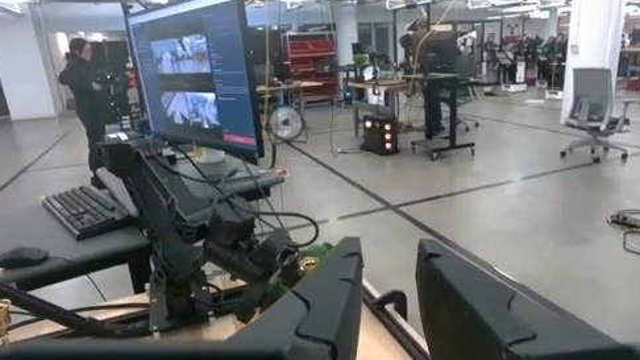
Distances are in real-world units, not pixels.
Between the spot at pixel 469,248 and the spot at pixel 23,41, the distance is 6.2 meters.
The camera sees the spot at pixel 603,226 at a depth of 2.9 meters.
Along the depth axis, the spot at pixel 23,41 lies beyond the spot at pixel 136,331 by 5.0 meters.
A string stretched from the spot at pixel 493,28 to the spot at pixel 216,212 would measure 6.0 meters.
